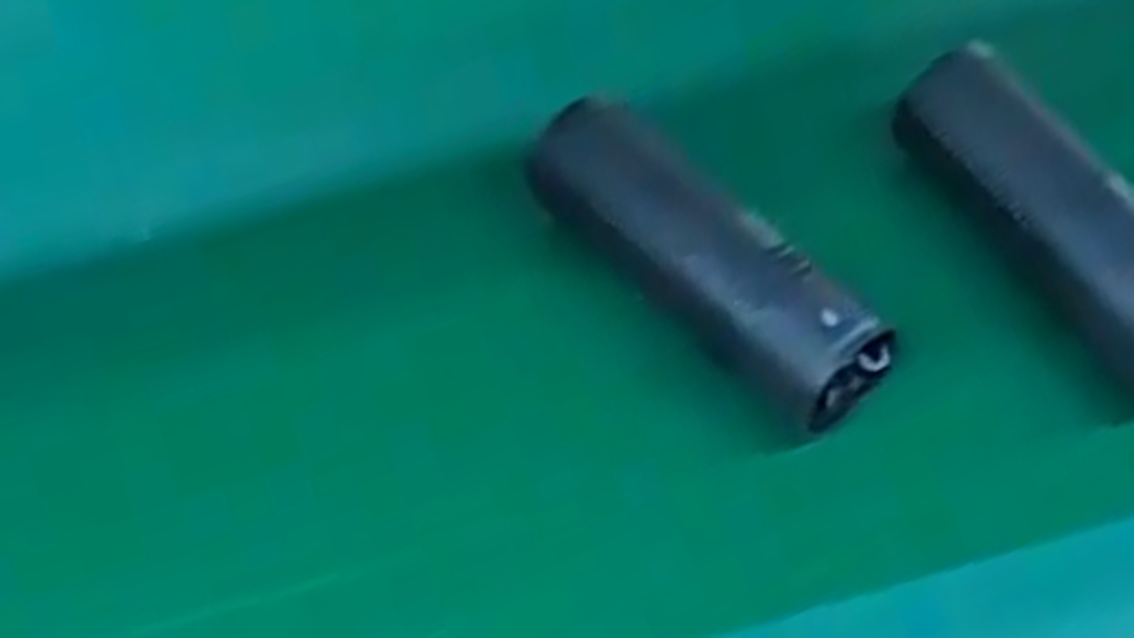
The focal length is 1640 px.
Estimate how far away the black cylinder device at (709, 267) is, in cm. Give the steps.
Opposite edges: (552, 119), (862, 398)
Physical span ≈ 16.5 cm
Span in pixels = sqrt((862 - 552)^2 + (398 - 119)^2) = 417 px
Distance = focal length * physical span / span in pixels = 1640 * 16.5 / 417 = 64.9 cm
